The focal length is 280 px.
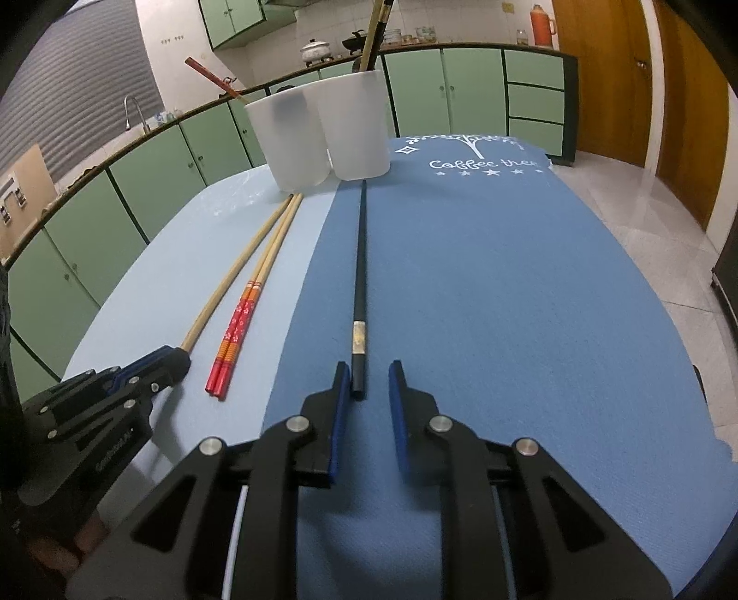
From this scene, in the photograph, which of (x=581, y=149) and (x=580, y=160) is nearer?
(x=580, y=160)

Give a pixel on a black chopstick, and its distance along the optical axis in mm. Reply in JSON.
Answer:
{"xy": [360, 277], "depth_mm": 176}

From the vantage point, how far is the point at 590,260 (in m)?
0.15

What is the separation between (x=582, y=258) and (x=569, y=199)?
95 mm

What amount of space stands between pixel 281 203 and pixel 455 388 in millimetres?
273

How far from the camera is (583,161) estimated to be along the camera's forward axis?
141.6 cm

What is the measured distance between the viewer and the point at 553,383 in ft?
0.35

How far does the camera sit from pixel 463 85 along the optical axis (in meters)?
1.26

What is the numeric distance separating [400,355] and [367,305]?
0.04 meters

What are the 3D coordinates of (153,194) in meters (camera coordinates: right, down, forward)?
(-1.139, -0.565, 1.082)

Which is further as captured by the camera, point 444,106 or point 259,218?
point 444,106

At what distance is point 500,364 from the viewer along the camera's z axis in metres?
0.12

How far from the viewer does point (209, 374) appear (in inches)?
5.87

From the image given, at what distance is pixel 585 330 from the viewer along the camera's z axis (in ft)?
0.40

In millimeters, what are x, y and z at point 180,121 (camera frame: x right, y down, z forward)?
(-1066, -1013, 1067)

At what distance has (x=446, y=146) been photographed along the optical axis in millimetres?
335

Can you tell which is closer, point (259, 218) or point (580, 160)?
point (259, 218)

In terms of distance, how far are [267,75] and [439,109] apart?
5.896 feet

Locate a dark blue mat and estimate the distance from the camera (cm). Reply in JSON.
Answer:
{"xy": [507, 277], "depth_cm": 15.8}
